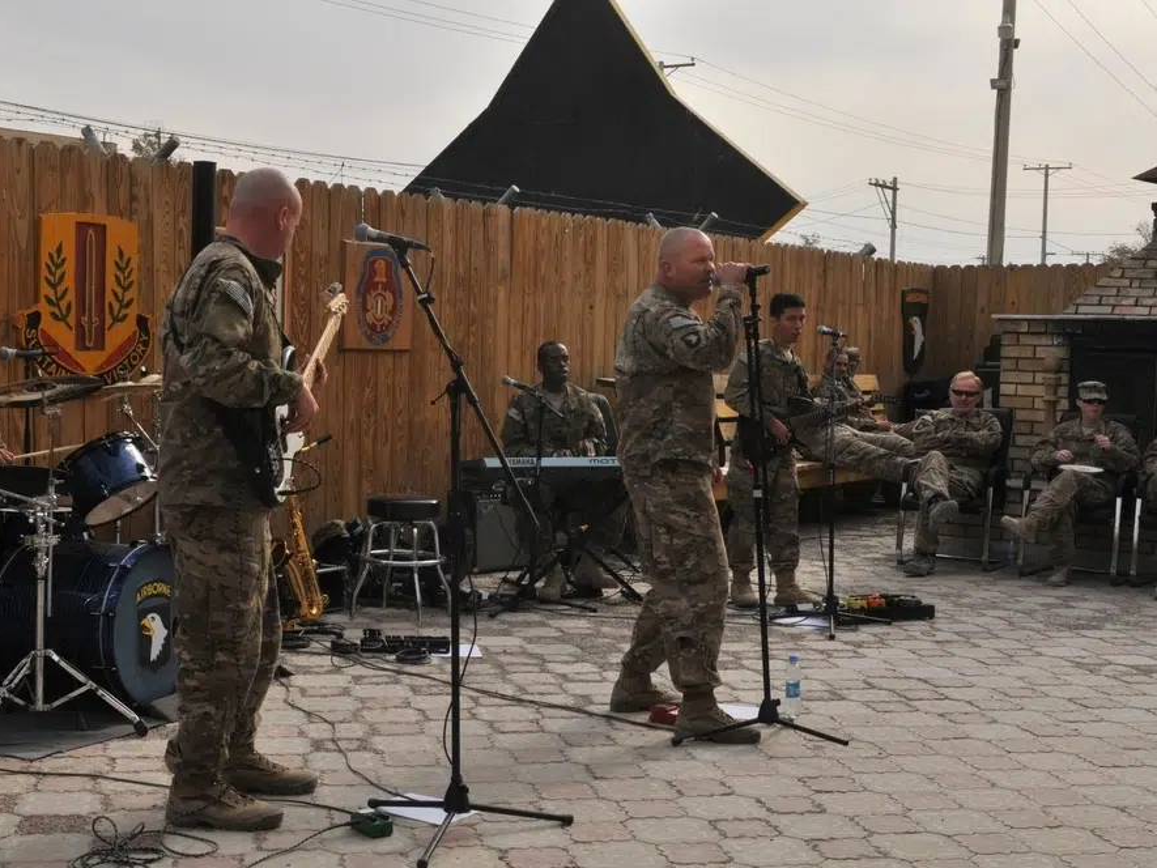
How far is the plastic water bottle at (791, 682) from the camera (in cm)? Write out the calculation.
Edge pixels: (797, 653), (789, 718)
Actual span ≈ 30.3 cm
Span in the image = sqrt((797 - 789)^2 + (718 - 653)^2) = 65 px
Focal length ≈ 1480 px
Distance = focal length * actual span / span in the image = 1480 * 30.3 / 65 = 689.9 cm
